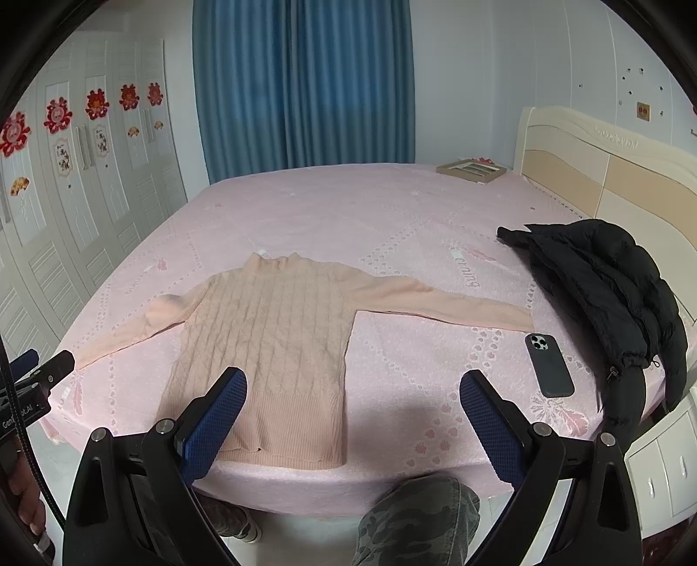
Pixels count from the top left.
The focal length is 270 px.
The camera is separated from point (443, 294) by 57 centimeters.
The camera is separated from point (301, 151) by 201 centimeters.
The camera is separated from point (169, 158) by 188 centimeters.
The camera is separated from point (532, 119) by 121 centimeters.
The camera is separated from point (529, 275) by 61 centimeters.
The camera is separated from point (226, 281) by 63 centimeters.
